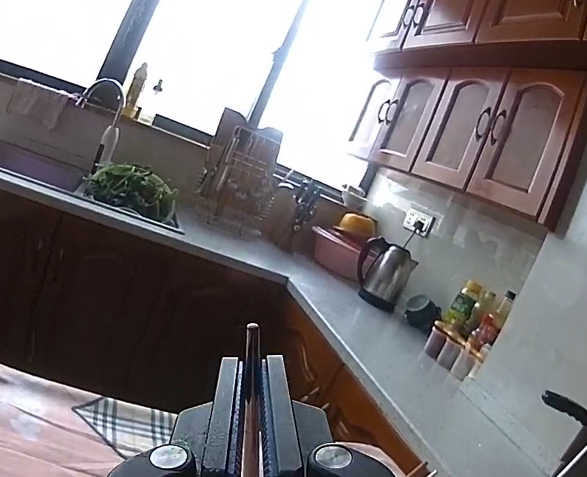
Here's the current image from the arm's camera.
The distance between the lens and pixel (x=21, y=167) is 1.28 m.
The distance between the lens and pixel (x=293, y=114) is 2.08 m.
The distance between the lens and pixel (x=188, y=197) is 1.72 m.
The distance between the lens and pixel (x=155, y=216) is 1.42 m.
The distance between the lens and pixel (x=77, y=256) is 1.20 m.
